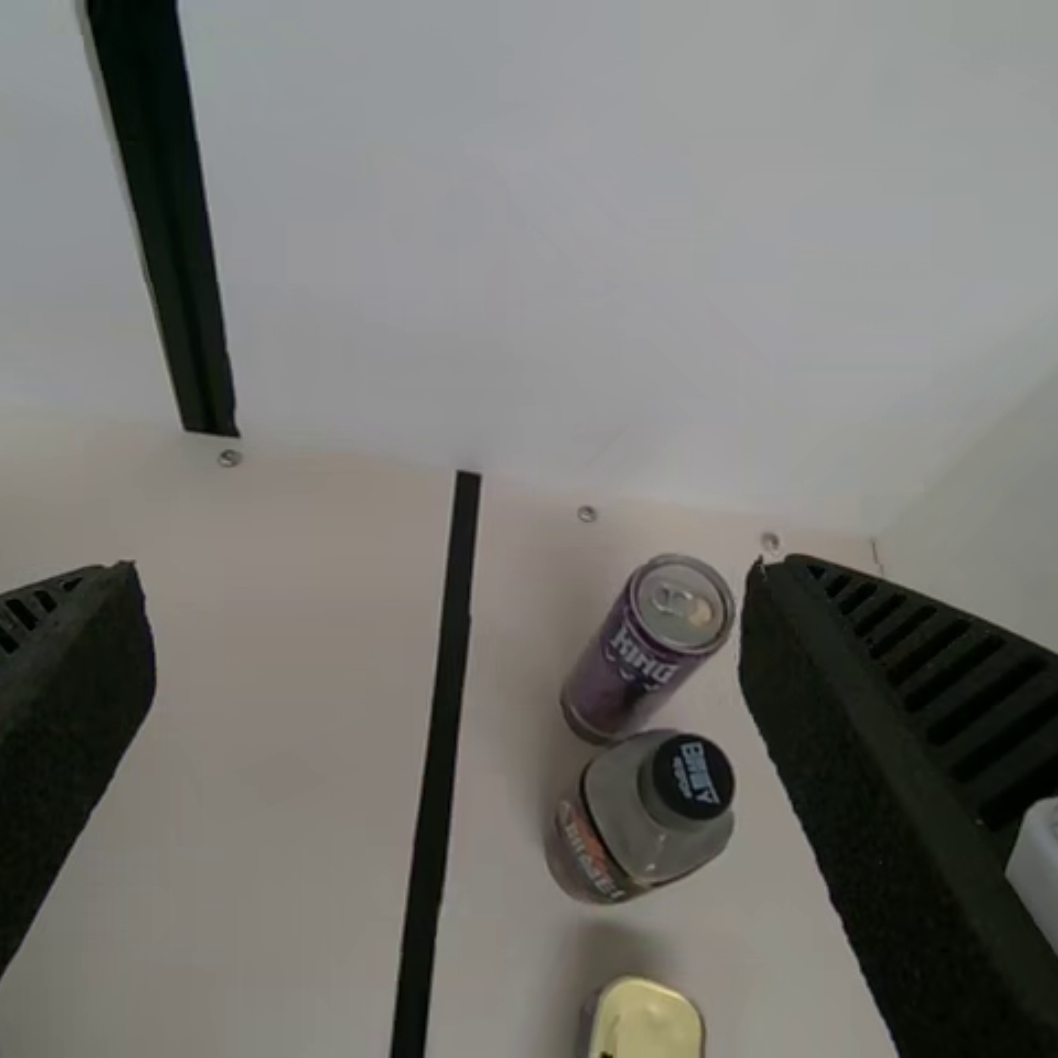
Prompt: Looking at the picture, what's the actual width of the purple can, in cm? Reply in plain English.
Response: Around 4.9 centimeters, I'd say.

Prompt: What's the camera's distance to the purple can, in cm? Reply in plain English.
Response: Close to 42.8 centimeters.

